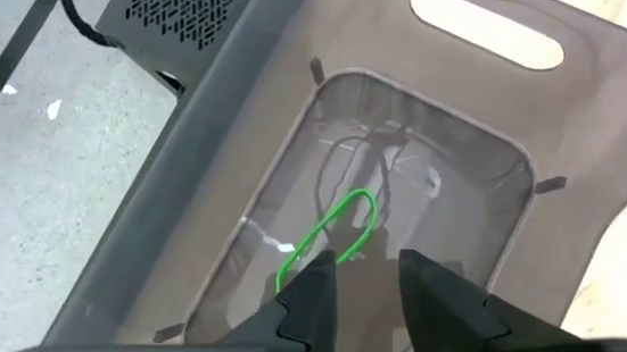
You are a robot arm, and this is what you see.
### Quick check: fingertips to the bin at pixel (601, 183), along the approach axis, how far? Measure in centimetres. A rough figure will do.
Around 7 cm forward.

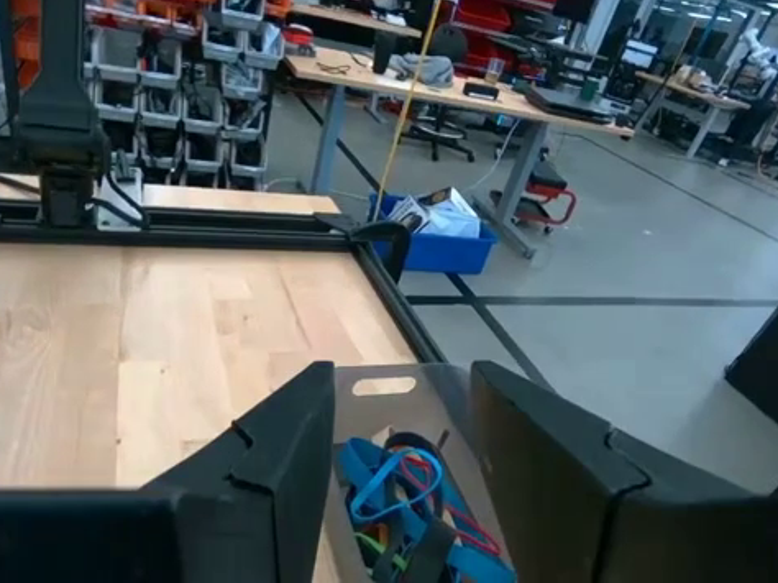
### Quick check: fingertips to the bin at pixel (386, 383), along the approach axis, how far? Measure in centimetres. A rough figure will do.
Around 29 cm forward.

